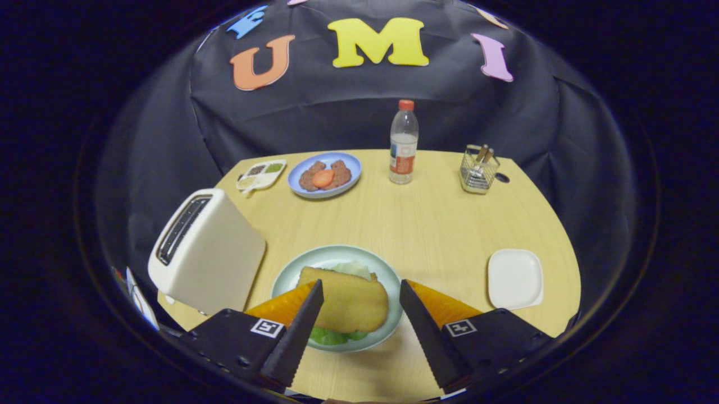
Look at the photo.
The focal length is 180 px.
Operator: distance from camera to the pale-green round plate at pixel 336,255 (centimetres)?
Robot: 29.7
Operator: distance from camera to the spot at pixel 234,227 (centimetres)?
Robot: 22.7
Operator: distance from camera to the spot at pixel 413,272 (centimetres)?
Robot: 27.9
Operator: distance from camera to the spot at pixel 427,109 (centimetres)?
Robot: 58.2
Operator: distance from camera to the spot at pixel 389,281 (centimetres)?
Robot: 25.5
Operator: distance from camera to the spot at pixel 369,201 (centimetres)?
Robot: 42.4
